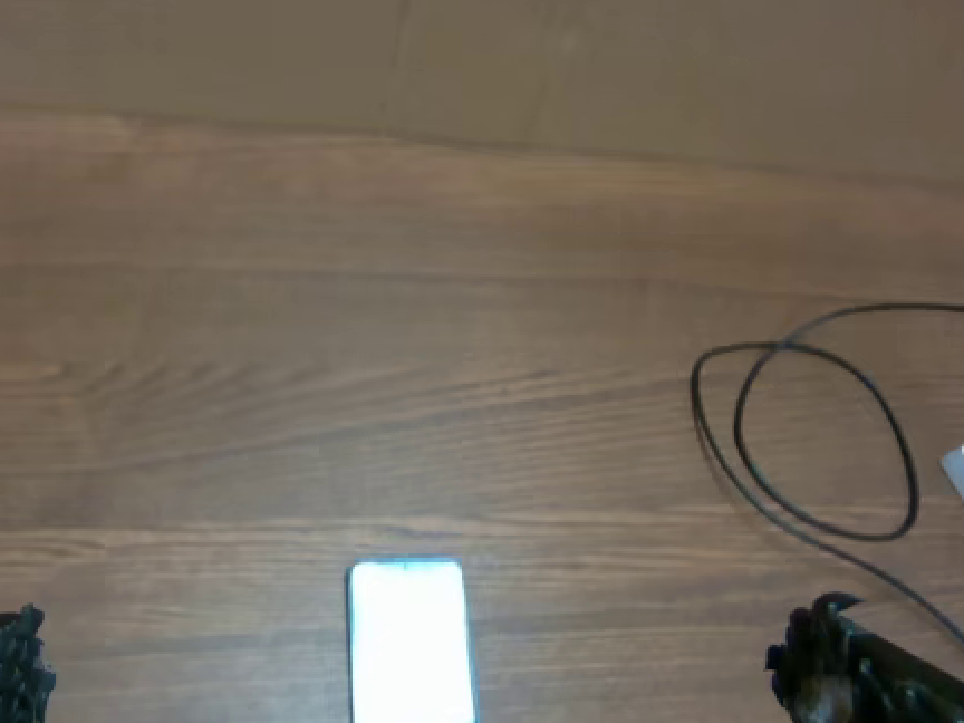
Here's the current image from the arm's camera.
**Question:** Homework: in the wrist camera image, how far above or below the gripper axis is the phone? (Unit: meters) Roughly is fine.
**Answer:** 0.27 m down.

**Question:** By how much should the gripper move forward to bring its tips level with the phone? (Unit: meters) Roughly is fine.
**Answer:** Roughly 0.26 m.

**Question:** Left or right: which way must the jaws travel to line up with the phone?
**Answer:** Right.

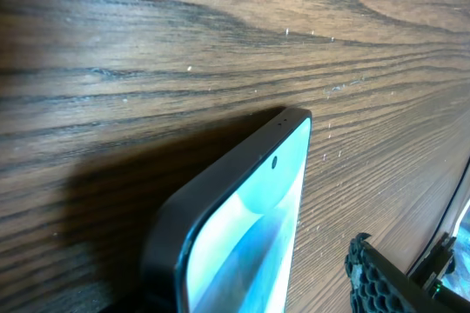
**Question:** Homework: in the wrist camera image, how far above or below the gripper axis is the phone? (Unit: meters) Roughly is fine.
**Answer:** 0.03 m up.

